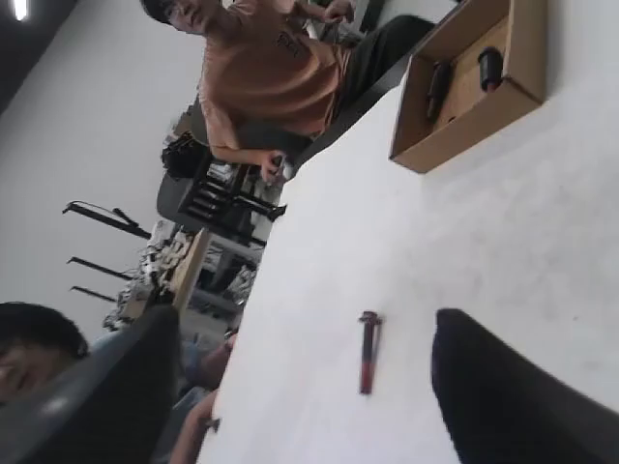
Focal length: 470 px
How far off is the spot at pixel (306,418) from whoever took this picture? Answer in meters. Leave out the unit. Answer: 0.470
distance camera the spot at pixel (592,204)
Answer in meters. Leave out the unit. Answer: 0.275
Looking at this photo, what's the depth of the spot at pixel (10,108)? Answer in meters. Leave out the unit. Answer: 4.562
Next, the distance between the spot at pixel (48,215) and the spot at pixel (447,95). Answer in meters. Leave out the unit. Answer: 4.884
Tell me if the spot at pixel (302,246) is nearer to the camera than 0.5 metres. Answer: No
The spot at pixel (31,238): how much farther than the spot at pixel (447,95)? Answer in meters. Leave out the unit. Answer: 4.020
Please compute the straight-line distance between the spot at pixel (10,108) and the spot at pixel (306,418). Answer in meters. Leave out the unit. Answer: 5.138
